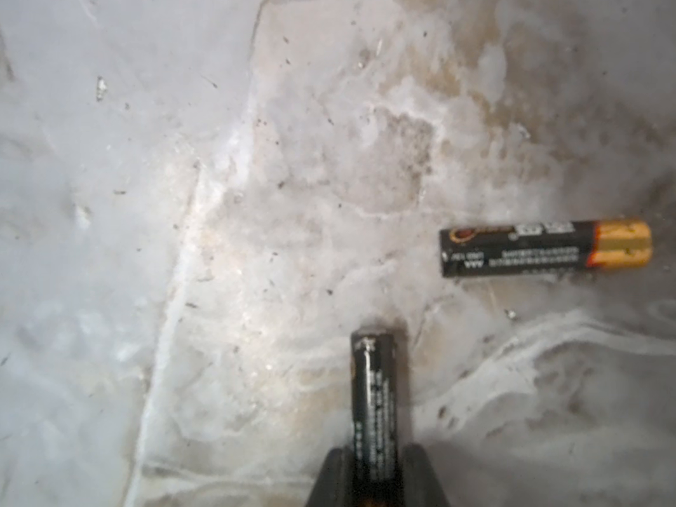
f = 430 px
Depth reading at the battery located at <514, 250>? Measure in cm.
8.9
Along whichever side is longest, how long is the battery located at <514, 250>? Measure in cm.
4.3
